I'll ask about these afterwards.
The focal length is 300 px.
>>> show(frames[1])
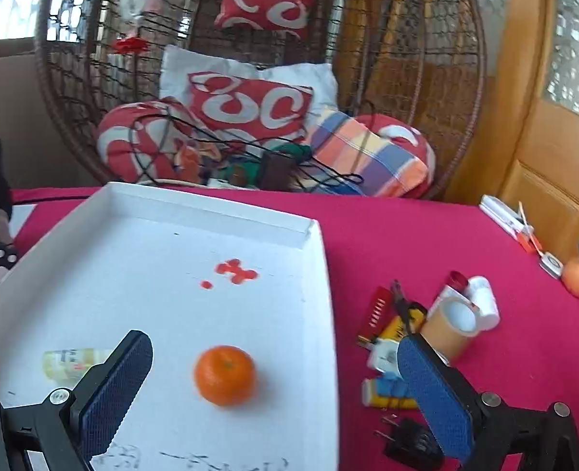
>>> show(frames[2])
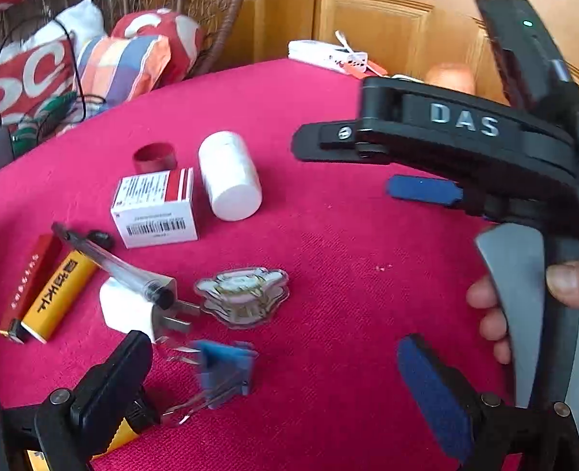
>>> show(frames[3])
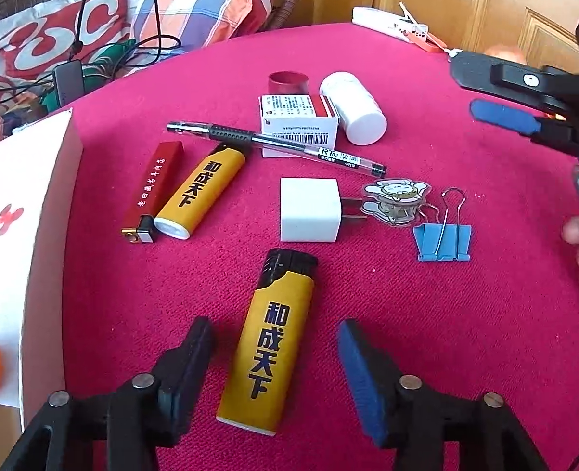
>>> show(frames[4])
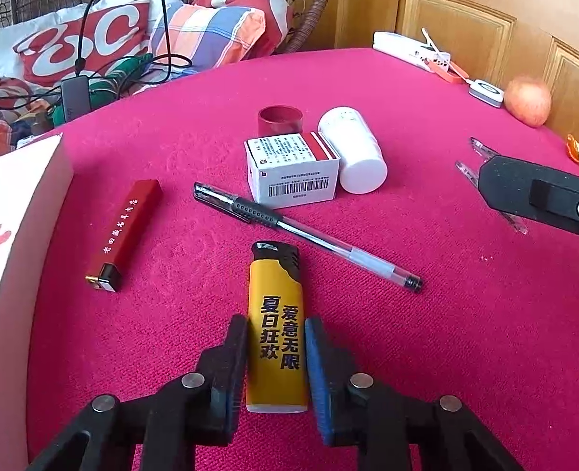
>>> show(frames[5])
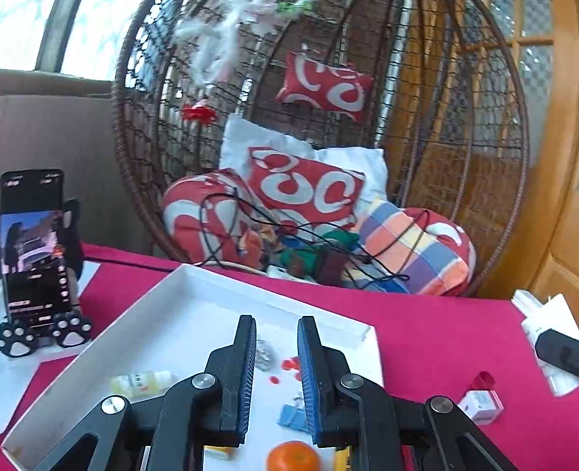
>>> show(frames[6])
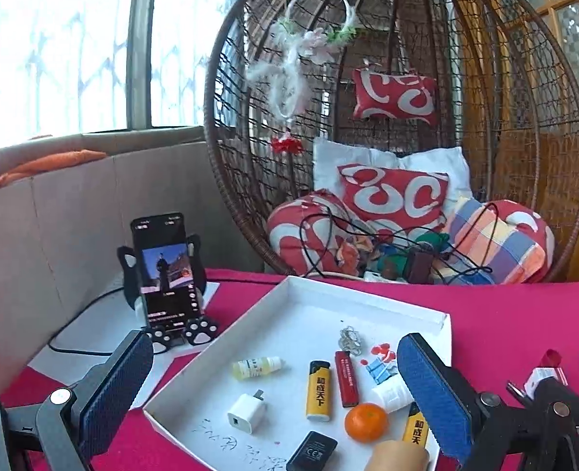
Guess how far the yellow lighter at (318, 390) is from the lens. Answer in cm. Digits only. 27.3
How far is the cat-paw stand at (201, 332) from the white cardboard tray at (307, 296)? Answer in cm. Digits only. 17.6
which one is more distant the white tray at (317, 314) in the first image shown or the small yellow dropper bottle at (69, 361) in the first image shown white tray
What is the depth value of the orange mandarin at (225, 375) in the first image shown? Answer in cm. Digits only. 15.9
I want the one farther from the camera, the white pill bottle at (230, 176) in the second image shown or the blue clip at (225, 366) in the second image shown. white pill bottle
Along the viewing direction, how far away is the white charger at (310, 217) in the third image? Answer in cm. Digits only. 13.4
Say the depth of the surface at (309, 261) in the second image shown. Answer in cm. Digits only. 16.9
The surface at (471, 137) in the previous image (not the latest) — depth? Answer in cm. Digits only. 76.6
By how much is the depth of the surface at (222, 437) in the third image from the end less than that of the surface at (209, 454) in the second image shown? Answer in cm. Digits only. 3.1
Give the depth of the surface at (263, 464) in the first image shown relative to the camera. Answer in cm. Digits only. 13.9
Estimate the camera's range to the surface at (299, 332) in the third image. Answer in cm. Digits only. 11.4
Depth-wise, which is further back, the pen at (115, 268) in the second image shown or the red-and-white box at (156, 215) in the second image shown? red-and-white box
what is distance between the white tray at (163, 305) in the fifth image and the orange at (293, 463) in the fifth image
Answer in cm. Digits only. 22.4
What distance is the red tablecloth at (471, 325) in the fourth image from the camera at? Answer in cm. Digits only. 12.9
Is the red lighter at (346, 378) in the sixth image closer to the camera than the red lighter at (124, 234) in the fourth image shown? Nope.
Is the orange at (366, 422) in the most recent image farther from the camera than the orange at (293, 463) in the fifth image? Yep.
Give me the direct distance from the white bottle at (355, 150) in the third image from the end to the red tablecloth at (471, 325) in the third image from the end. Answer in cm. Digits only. 12.1
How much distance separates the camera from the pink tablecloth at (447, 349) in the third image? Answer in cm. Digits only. 11.8
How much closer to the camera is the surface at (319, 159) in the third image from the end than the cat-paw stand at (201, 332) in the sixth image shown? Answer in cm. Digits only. 17.5
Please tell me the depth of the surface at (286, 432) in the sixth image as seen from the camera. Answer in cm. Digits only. 23.6
